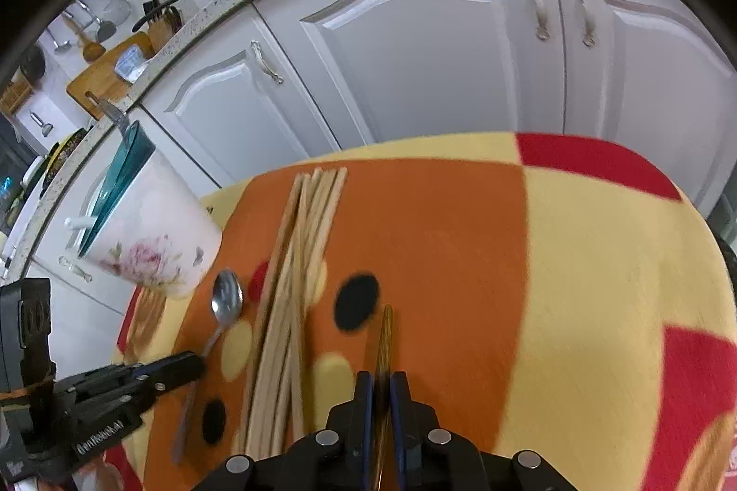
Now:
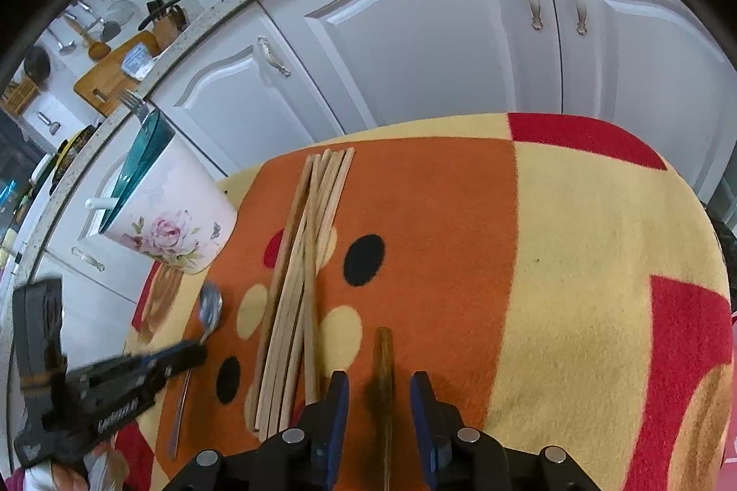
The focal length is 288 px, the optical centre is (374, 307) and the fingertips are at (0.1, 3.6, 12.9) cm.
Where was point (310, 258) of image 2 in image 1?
[298, 295]
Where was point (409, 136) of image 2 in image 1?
[408, 156]
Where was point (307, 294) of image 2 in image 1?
[294, 337]
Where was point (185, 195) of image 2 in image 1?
[164, 219]
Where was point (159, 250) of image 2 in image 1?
[139, 277]
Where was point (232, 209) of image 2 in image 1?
[216, 231]
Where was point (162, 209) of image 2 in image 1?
[141, 235]
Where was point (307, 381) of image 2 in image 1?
[295, 429]
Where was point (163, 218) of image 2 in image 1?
[142, 244]
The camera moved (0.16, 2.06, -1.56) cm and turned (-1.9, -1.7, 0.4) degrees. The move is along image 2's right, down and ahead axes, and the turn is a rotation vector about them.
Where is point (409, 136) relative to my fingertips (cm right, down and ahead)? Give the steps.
Match in image 1: (408, 156)
Lens distortion: too large to triangulate
Estimated depth ≈ 21.0 cm
Right of the camera ≈ 3.0 cm
Down from the camera ≈ -14.4 cm
Offset = (right, down, depth) - fingertips = (3.0, -14.4, 21.0) - (0.1, 3.6, 12.9) = (2.9, -18.0, 8.1) cm
Would closing now pinch that exact spot? no
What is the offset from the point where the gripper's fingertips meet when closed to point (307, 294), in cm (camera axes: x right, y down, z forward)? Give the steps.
Match in image 1: (294, 337)
Lens distortion: small
Corrected for the turn = (294, 337) rotated by (1.9, 1.7, -0.4) degrees = (304, 328)
Parallax in y = 328 - 294 = 34 px
Pixels from centre = 328 - 307 = 21 px
Depth = (focal length · move down - pixels from centre · move ahead) / parallax = (288 · 2.06 - 21 · (-1.56)) / 34 = (593.28 - (-32.76)) / 34 = 626.04 / 34 = 18.4 cm
Right of the camera = (x - centre x) · depth / focal length = (307 - 374) · 18.4 / 288 = -4.3 cm
Down from the camera = (y - centre y) · depth / focal length = (294 - 307) · 18.4 / 288 = -0.8 cm
Offset = (right, down, depth) - fingertips = (-4.3, -0.8, 18.4) - (0.1, 3.6, 12.9) = (-4.4, -4.4, 5.5) cm
Would closing now pinch that exact spot? no
